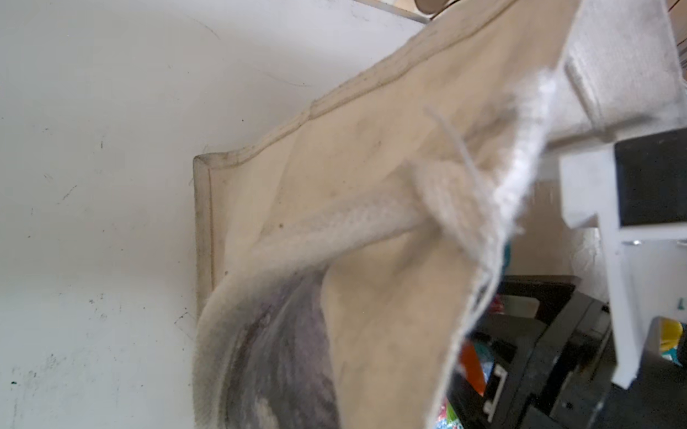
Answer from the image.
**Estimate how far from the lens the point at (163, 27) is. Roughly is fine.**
40 cm

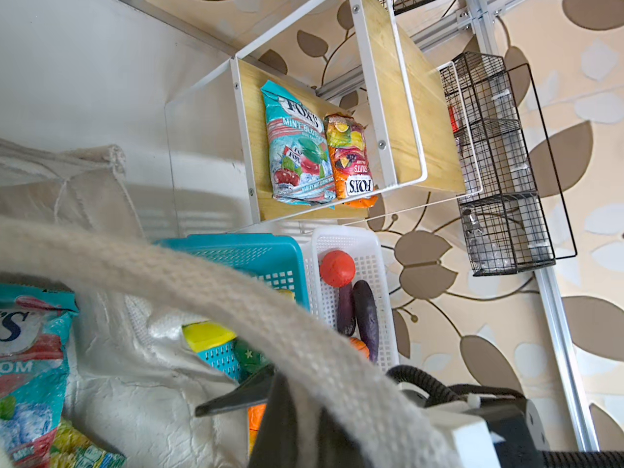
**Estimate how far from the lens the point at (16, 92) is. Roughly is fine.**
35 cm

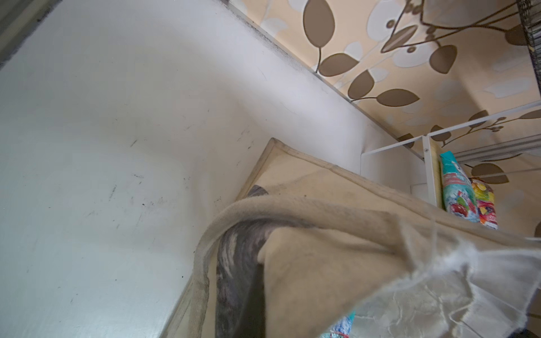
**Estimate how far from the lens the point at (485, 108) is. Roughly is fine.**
55 cm

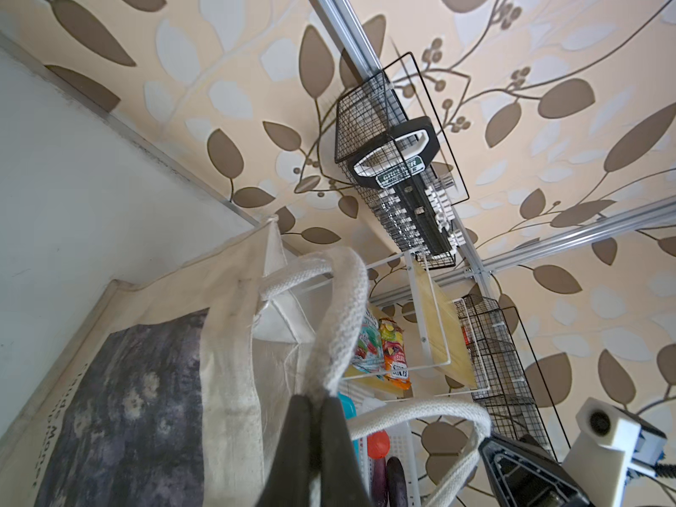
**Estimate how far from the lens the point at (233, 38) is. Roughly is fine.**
43 cm

